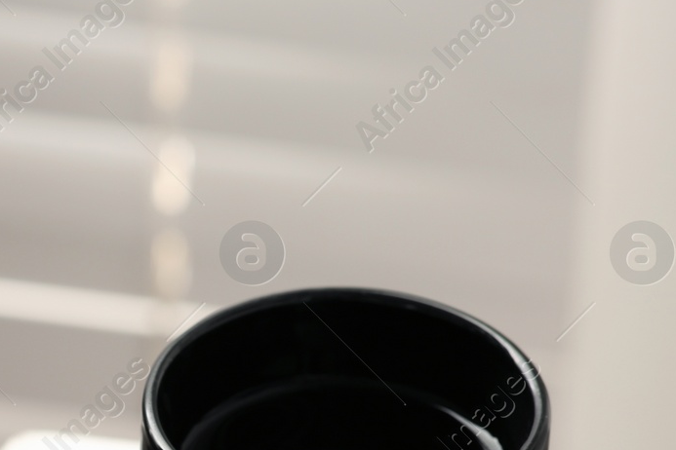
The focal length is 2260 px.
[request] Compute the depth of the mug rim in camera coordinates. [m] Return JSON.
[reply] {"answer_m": 0.488}
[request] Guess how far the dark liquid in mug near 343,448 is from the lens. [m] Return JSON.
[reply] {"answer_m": 0.491}
